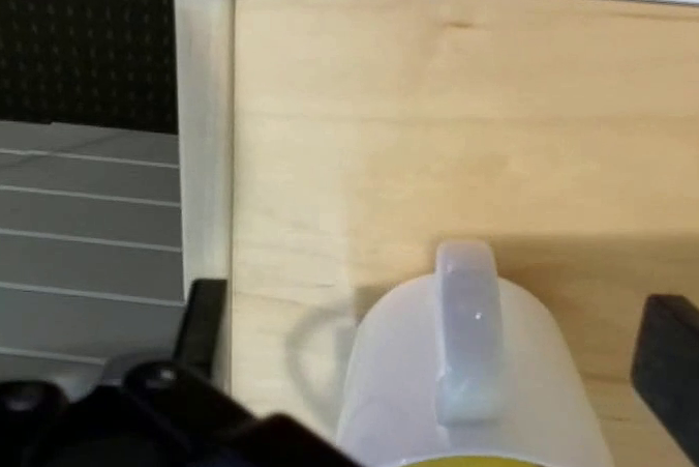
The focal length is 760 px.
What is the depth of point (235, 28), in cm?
25.6
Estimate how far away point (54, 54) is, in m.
1.084
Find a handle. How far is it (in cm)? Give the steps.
Position in the image: (470, 339)
Edges: (437, 333), (502, 332)
Apparent span = sqrt((502 - 437)**2 + (333 - 332)**2) = 65 px
Real span ~ 2.0 cm
Depth = focal length * real span / apparent span = 760 * 2.0 / 65 = 23.4 cm
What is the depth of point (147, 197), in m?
0.816
